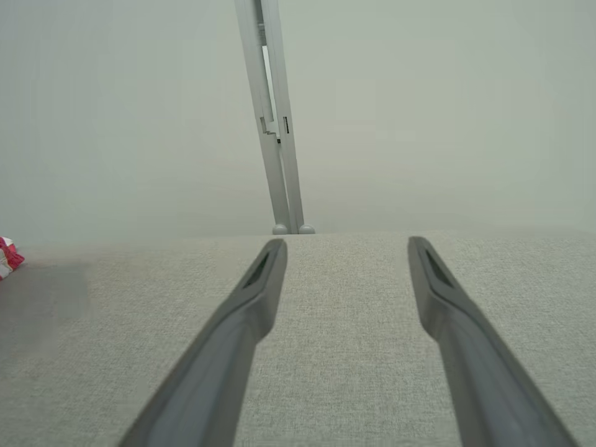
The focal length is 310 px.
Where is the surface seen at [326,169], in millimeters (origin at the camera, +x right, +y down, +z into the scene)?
(68, -125, 703)

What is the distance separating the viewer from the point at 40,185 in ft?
2.804

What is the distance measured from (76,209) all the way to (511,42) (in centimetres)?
109.3

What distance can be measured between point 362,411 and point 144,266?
0.332 metres

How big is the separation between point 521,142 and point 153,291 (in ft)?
2.396

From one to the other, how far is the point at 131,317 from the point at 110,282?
0.310ft

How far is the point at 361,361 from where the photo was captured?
23.9cm

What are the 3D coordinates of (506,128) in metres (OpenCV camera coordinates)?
(0.441, -0.202, 0.597)

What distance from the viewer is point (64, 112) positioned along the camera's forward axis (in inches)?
29.53

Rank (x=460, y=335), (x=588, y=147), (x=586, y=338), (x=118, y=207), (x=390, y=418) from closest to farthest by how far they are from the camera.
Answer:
(x=460, y=335)
(x=390, y=418)
(x=586, y=338)
(x=588, y=147)
(x=118, y=207)

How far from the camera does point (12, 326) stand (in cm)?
34.1

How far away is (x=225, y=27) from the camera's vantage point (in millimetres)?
616

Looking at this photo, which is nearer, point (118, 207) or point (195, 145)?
point (195, 145)

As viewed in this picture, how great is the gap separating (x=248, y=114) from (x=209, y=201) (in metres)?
0.243

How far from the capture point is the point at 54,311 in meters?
0.355

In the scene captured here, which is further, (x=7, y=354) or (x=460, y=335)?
(x=7, y=354)

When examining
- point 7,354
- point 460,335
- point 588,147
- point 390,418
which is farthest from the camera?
point 588,147

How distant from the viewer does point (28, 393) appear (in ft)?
0.852

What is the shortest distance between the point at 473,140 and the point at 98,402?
2.361 feet

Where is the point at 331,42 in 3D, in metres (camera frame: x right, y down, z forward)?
(0.066, -0.352, 0.586)

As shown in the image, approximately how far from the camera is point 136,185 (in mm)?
809

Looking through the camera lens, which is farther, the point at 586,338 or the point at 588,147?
the point at 588,147

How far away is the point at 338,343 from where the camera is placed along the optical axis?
0.257m
